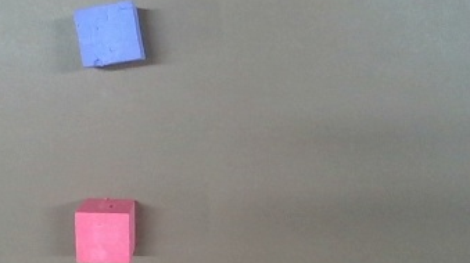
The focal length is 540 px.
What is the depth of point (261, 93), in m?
0.607
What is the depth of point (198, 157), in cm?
62.3
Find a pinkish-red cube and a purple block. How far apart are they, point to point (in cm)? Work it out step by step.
Pinkish-red cube: at (103, 220), depth ≈ 58.5 cm
Purple block: at (110, 36), depth ≈ 54.7 cm
Difference in the image plane ≈ 19.1 cm
Depth difference = 58.5 − 54.7 = 3.8 cm
Distance = √(difference in the image plane² + depth difference²) = √(19.1² + 3.8²) = 19.5 cm
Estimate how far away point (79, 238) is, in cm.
59.1
